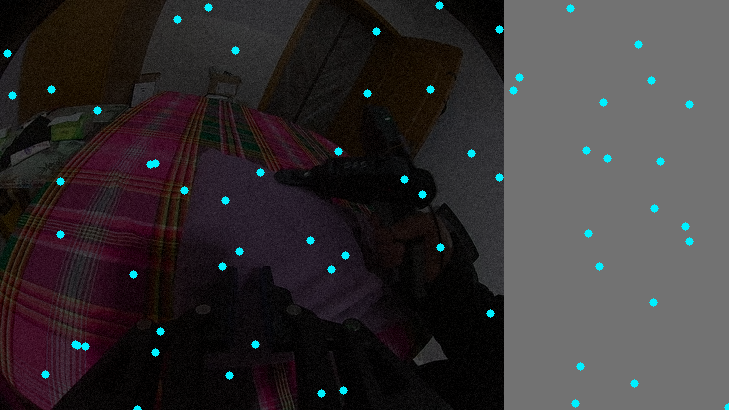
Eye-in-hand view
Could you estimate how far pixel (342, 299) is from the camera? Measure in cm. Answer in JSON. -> {"estimate_cm": 13.7}
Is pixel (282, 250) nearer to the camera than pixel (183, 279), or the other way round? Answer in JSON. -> {"estimate": "pixel (183, 279)"}
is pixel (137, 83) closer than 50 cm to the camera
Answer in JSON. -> {"estimate": false}
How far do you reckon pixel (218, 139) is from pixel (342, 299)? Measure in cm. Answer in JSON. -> {"estimate_cm": 30.6}
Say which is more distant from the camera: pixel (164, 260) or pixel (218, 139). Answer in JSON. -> {"estimate": "pixel (218, 139)"}
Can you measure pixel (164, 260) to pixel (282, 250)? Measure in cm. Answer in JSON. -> {"estimate_cm": 9.4}
